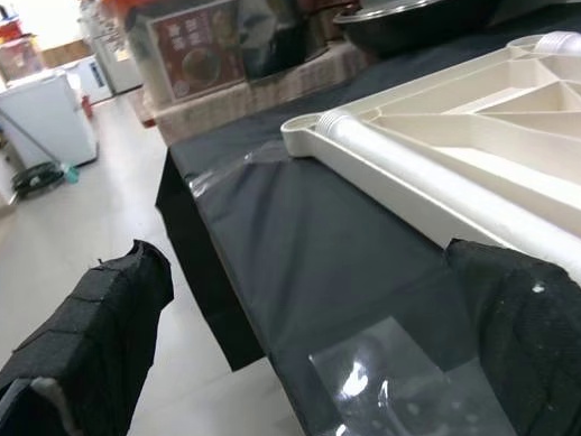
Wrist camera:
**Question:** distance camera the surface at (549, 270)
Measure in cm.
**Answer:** 7.8 cm

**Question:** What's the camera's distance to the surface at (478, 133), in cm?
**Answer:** 40.1 cm

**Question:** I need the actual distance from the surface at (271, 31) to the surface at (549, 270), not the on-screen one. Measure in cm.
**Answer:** 103.5 cm

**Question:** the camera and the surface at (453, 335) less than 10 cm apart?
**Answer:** no

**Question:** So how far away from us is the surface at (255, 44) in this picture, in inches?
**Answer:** 39.5 in

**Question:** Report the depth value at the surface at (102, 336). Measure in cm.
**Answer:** 7.2 cm

